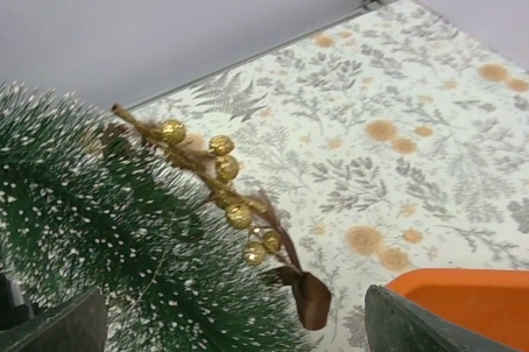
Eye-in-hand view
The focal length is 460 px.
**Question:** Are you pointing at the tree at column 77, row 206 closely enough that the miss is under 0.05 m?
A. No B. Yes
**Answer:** A. No

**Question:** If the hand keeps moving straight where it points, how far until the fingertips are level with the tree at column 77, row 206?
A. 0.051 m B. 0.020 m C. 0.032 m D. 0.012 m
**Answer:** A. 0.051 m

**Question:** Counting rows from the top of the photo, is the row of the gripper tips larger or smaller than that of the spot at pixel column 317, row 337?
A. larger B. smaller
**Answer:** B. smaller

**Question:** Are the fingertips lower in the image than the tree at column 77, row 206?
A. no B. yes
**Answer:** B. yes

